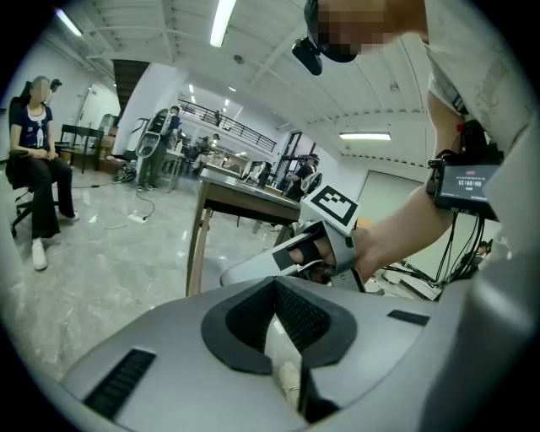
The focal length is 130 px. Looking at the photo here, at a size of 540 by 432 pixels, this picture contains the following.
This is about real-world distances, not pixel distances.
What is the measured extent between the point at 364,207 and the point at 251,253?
3.64 m

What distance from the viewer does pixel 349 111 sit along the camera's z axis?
1956 millimetres

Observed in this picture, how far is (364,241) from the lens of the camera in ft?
0.48

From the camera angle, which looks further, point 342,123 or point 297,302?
point 342,123

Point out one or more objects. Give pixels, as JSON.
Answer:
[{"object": "chair", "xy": [17, 173]}, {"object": "tabletop", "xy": [227, 181]}]

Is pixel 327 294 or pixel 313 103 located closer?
pixel 327 294

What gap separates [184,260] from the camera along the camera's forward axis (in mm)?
890

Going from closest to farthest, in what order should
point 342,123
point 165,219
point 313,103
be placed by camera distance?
point 165,219, point 313,103, point 342,123

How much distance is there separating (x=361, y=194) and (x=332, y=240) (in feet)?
14.35

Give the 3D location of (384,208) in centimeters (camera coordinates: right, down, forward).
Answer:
(310.8, -10.7, 286.0)

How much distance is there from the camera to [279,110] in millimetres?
2729

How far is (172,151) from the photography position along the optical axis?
1971mm

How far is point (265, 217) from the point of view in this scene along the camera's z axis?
1.667 ft

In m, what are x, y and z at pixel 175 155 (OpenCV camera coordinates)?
(-1.878, -1.106, 1.990)

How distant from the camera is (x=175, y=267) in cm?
78.4

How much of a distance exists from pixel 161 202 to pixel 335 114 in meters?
3.77

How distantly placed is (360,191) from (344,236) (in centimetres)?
434.3

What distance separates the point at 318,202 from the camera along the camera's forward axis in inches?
5.79
